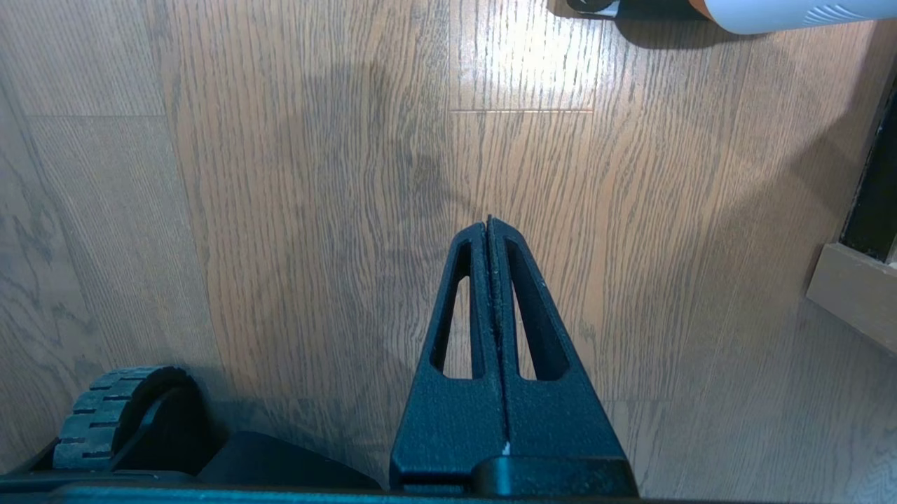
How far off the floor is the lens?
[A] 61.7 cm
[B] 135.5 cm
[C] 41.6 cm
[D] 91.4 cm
[C] 41.6 cm

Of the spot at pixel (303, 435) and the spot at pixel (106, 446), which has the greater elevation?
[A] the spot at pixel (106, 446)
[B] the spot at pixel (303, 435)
[A] the spot at pixel (106, 446)

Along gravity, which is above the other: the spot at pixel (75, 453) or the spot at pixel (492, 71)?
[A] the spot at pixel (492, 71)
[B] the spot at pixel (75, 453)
[B] the spot at pixel (75, 453)

